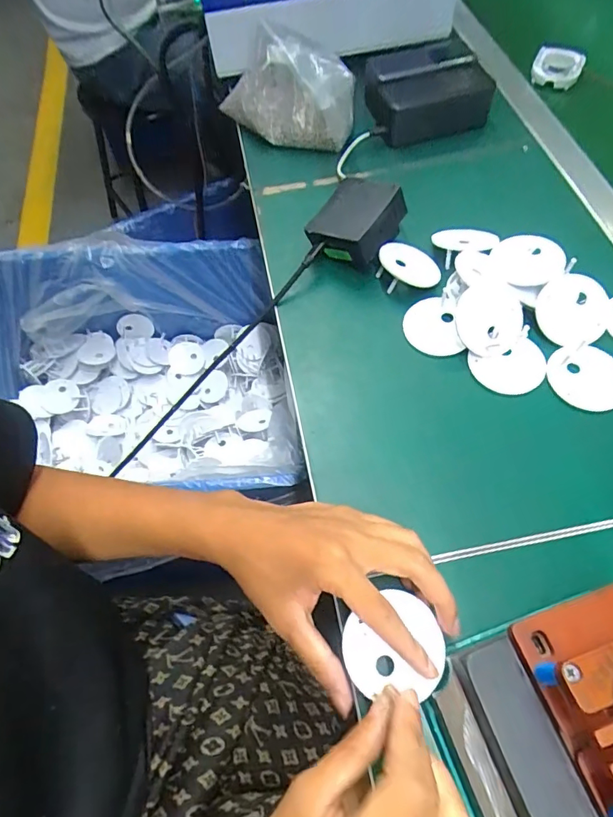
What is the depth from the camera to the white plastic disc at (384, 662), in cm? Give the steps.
Opposite edges: (398, 589), (398, 690)
True span across the line of sight ~ 6.1 cm
Span in pixels = 690 - 589 = 101 px
Focal length ~ 480 px
Distance from the camera = focal length * true span / span in pixels = 480 * 6.1 / 101 = 29.0 cm
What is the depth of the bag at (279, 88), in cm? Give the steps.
Opposite edges: (240, 77), (352, 130)
True span across the line of sight ~ 13.8 cm
Span in pixels = sqrt((352 - 240)**2 + (130 - 77)**2) = 124 px
Distance from the camera = focal length * true span / span in pixels = 480 * 13.8 / 124 = 53.4 cm
